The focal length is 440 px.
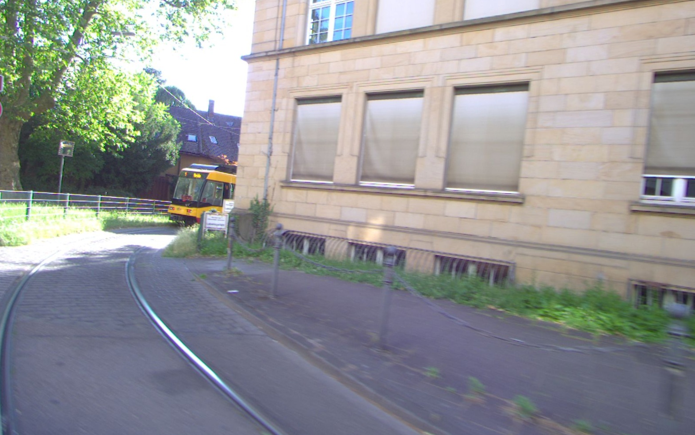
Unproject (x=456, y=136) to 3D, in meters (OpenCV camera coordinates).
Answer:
(2.73, -1.95, 11.09)

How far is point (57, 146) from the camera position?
2424cm

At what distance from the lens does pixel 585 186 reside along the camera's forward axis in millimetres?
9328

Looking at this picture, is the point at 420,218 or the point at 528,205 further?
the point at 420,218

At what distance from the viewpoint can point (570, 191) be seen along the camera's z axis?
373 inches

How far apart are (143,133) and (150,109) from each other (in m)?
3.12

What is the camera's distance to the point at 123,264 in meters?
8.59

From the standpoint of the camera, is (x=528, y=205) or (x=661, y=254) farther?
(x=528, y=205)

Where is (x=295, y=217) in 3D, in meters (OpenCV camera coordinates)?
(-1.59, -0.02, 13.29)

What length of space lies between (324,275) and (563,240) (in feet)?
17.1

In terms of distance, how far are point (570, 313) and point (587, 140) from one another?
4203 millimetres

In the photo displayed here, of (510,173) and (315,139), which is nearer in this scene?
(510,173)

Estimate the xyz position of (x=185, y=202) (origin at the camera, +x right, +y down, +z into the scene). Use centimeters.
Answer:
(-817, -71, 2173)

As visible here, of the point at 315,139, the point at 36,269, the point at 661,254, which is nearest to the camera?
the point at 36,269

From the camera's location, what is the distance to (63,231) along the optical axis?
12200 mm

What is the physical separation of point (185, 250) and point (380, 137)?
5.94m

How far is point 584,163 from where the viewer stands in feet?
30.6

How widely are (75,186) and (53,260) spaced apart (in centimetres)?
1881

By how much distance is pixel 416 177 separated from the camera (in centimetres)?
1131

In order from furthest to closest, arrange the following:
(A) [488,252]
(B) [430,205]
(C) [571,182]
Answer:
(B) [430,205] → (A) [488,252] → (C) [571,182]

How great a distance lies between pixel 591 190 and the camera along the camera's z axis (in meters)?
9.23

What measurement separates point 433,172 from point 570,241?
3.45m

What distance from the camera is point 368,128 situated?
1243 centimetres
